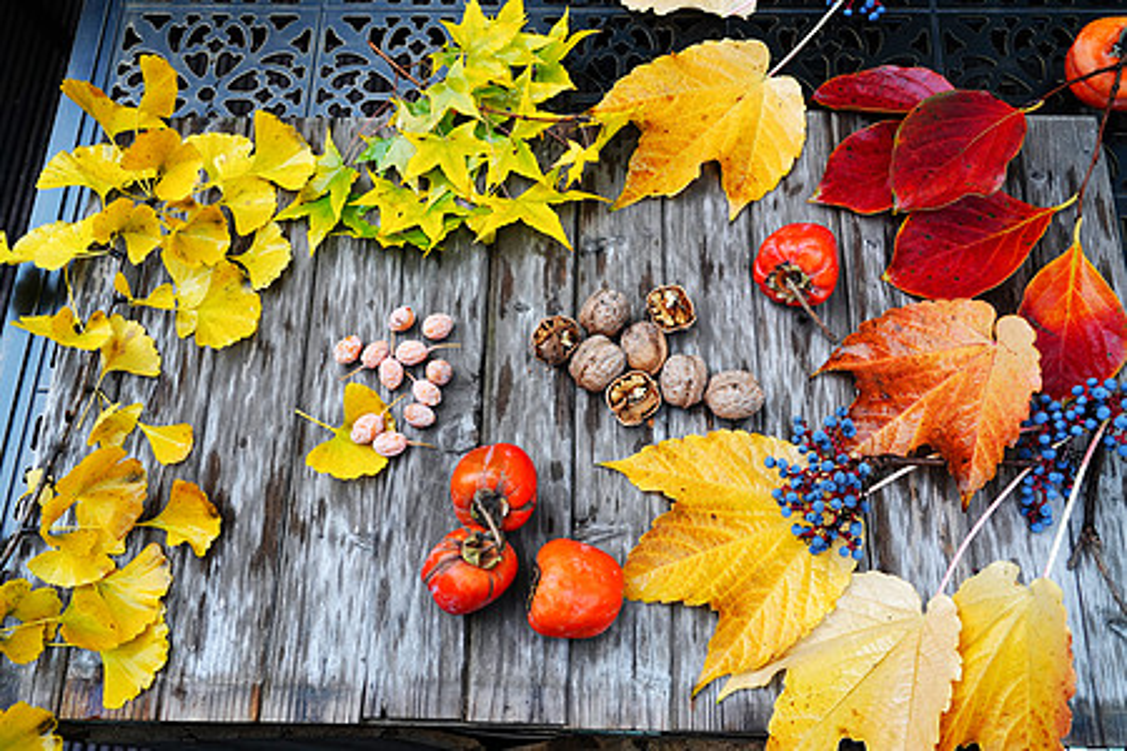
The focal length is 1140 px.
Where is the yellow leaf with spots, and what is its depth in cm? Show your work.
Location: (730, 549)
Opposite edges: (672, 441), (785, 652)
Size in the image = √((785 − 672)² + (652 − 441)²) = 239 px
Physical size ≈ 14.5 cm
Distance from the camera = focal length × physical size ÷ size in the image = 1140 × 14.5 ÷ 239 = 69.2 cm
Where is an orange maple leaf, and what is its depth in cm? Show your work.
Location: (942, 384)
Opposite edges: (822, 369), (1038, 389)
Size in the image = √((1038 − 822)² + (389 − 369)²) = 217 px
Physical size ≈ 13.0 cm
Distance from the camera = focal length × physical size ÷ size in the image = 1140 × 13.0 ÷ 217 = 68.3 cm
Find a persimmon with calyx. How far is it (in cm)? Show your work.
Location: (469, 572)
Opposite edges: (429, 589), (512, 546)
Size in the image = √((512 − 429)² + (589 − 546)²) = 93 px
Physical size ≈ 5.5 cm
Distance from the camera = focal length × physical size ÷ size in the image = 1140 × 5.5 ÷ 93 = 67.4 cm
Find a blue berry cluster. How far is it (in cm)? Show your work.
Location: (825, 486)
Opposite edges: (825, 421), (830, 546)
Size in the image = √((830 − 825)² + (546 − 421)²) = 125 px
Physical size ≈ 7.4 cm
Distance from the camera = focal length × physical size ÷ size in the image = 1140 × 7.4 ÷ 125 = 67.5 cm
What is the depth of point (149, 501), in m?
0.734
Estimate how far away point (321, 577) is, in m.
0.716
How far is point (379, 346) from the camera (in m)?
0.753
